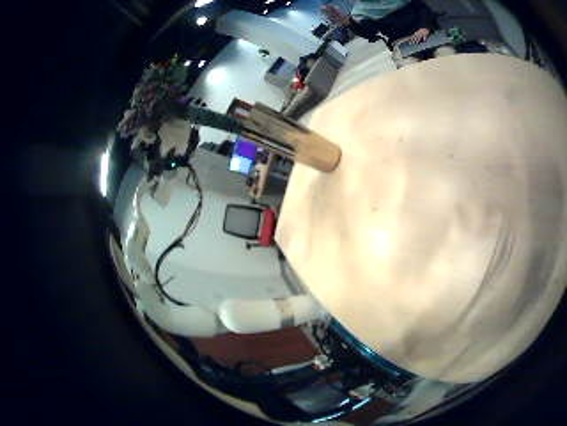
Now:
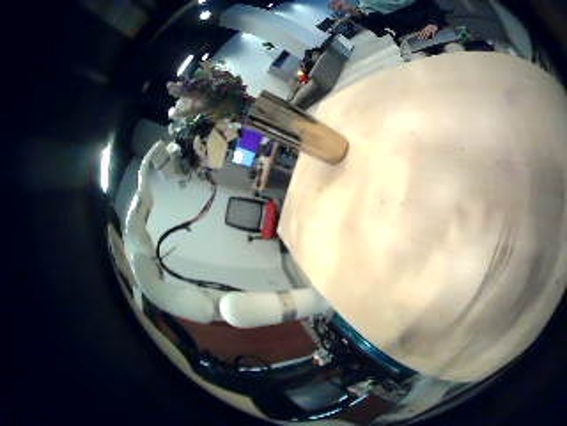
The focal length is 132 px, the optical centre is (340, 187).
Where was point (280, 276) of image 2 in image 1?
[279, 282]
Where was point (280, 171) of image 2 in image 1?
[277, 177]
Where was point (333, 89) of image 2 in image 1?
[328, 97]
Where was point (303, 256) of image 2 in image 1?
[301, 264]
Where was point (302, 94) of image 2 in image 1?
[297, 102]
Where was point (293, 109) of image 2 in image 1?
[286, 120]
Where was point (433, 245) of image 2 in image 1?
[429, 250]
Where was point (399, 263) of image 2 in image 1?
[396, 269]
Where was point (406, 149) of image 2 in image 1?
[400, 155]
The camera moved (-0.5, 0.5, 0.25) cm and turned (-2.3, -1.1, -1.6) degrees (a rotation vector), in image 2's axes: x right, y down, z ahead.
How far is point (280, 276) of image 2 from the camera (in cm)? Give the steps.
Match in image 1: (279, 282)
Lens distortion: too large to triangulate
Depth by eye ≈ 178.7 cm
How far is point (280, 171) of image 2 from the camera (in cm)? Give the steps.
Match in image 1: (277, 177)
Lens distortion: small
With the camera's turn undone = (277, 177) rotated by (2.3, 1.1, 1.6) degrees = (280, 170)
Disparity in y = 170 − 171 = -1 px, too small to triangulate
Depth by eye ≈ 230.2 cm
